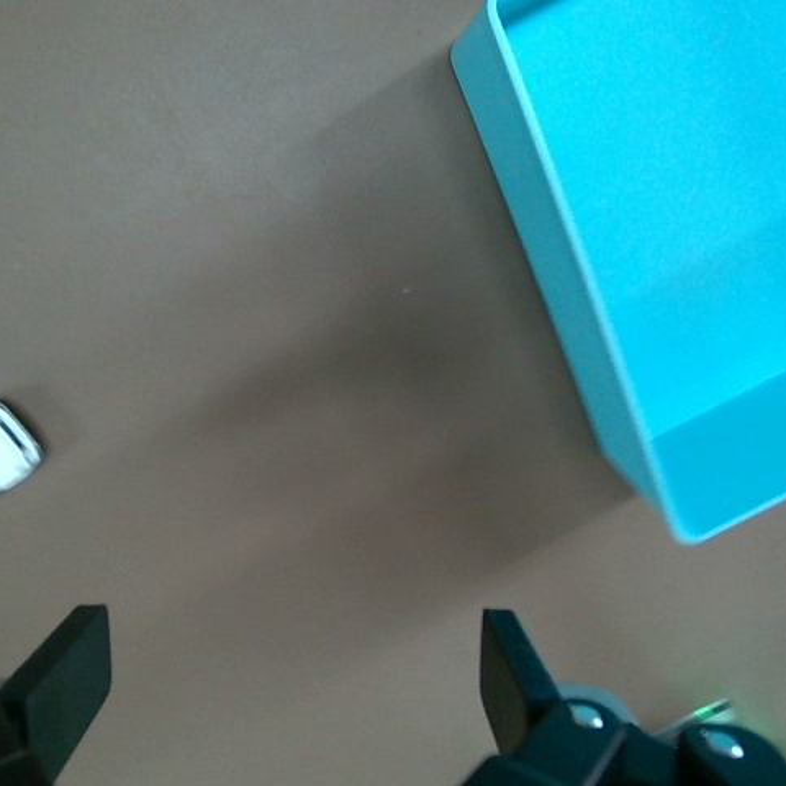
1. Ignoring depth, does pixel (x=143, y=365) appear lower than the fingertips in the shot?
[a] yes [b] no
b
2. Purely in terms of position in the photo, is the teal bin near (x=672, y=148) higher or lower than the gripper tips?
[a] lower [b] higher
b
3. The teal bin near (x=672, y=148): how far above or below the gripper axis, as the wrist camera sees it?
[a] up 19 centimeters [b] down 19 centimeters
a
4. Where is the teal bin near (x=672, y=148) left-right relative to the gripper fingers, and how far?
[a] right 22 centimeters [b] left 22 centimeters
a
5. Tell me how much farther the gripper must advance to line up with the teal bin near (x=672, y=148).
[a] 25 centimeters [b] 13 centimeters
a
